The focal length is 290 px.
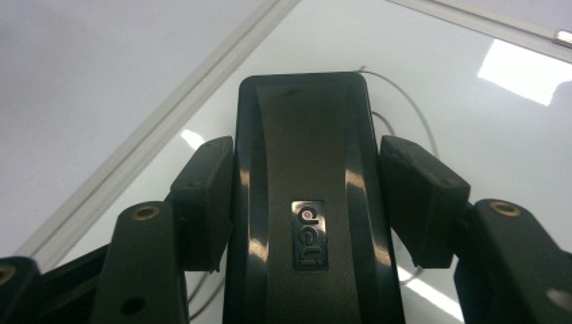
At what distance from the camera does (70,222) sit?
131 mm

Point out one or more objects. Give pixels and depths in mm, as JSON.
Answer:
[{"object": "black whiteboard eraser", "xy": [306, 176], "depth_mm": 87}]

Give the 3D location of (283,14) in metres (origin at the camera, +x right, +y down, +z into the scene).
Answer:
(-0.001, -0.086, 0.171)

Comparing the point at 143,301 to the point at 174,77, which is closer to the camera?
the point at 143,301

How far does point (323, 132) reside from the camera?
94mm

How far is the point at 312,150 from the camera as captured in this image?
91 mm

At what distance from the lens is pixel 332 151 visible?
0.298 feet

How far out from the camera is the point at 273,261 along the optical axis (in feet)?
0.250

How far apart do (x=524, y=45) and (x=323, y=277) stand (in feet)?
0.546

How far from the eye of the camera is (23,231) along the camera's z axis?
0.431ft

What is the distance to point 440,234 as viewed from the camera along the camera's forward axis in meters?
0.072

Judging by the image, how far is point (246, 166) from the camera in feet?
0.293

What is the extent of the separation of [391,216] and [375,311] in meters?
0.027

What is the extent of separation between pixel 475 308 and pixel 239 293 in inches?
2.08

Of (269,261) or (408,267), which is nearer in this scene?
(269,261)

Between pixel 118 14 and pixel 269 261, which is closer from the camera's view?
pixel 269 261

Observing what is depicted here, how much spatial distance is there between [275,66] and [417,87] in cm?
7.3

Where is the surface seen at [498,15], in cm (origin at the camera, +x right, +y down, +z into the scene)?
(12.9, -8.9, 17.7)
